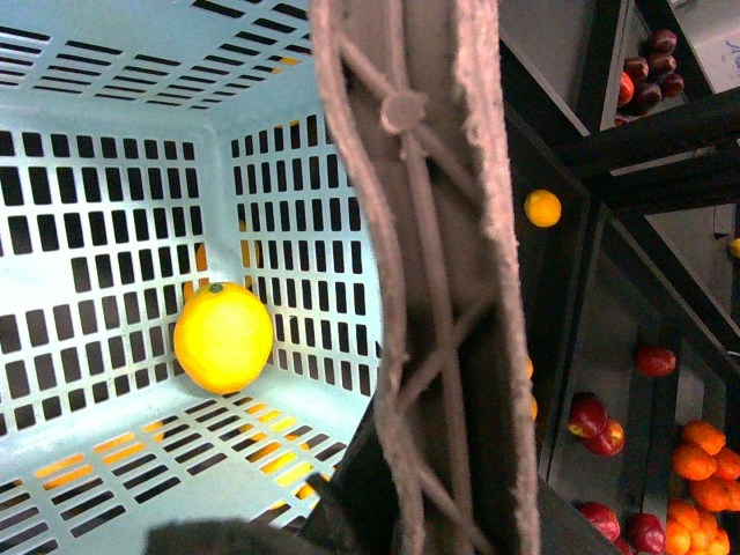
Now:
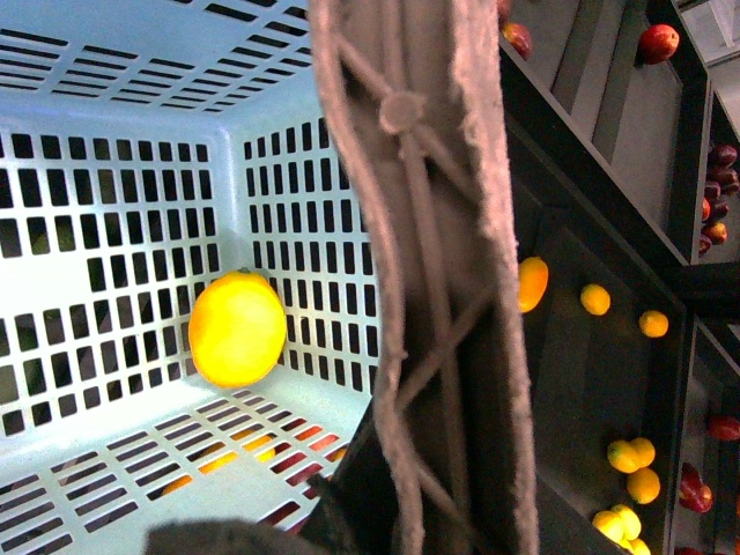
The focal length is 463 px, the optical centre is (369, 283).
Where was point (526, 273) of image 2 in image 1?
hidden
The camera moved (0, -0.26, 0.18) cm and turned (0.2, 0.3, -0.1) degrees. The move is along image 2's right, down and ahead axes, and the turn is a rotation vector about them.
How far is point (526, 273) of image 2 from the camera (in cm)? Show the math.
Match in image 1: hidden, so can't triangulate
Estimated depth ≈ 82.4 cm
